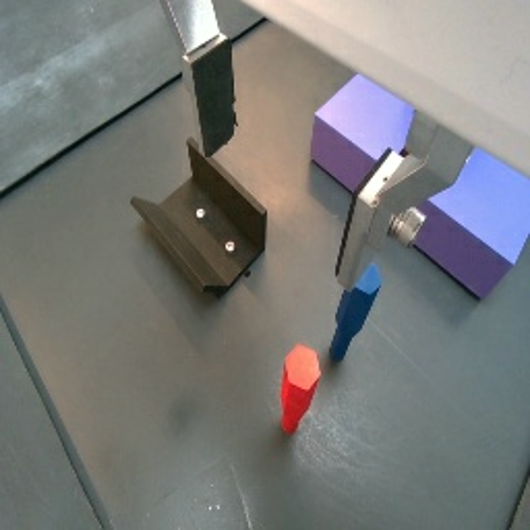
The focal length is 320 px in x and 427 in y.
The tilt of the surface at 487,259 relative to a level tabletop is 90°.
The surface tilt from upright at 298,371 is 89°.
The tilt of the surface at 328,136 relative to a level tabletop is 88°.
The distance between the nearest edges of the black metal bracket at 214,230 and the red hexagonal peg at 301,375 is 10.3 centimeters.
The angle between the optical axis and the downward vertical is 34°.
